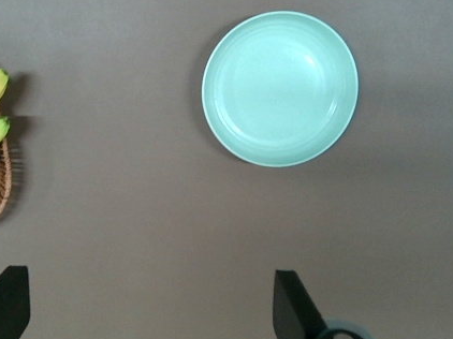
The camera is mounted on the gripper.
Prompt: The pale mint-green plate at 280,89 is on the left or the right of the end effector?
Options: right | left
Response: right

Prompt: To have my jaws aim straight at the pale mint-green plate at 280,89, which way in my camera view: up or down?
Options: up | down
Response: up

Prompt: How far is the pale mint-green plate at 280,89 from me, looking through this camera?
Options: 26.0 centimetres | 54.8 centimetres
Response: 54.8 centimetres

